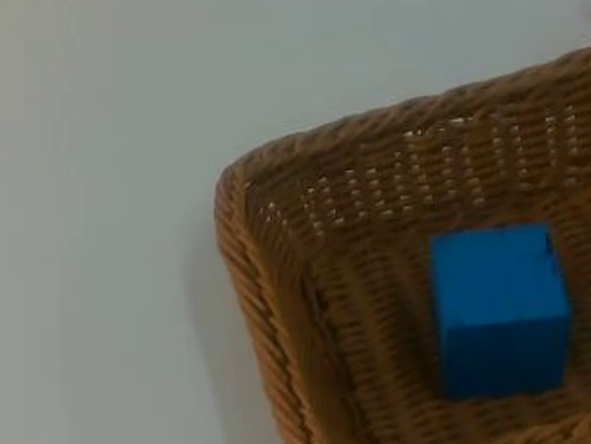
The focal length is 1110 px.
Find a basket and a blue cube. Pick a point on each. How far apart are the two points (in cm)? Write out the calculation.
Basket: at (573, 142), depth ≈ 52.7 cm
Blue cube: at (497, 285), depth ≈ 43.6 cm
Offset across the image ≈ 8.5 cm
Depth offset = 52.7 − 43.6 = 9.1 cm
Total distance = √(offset across the image² + depth offset²) = √(8.5² + 9.1²) = 12.5 cm
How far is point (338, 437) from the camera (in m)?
0.42
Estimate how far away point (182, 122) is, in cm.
60.8
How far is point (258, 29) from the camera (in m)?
0.66
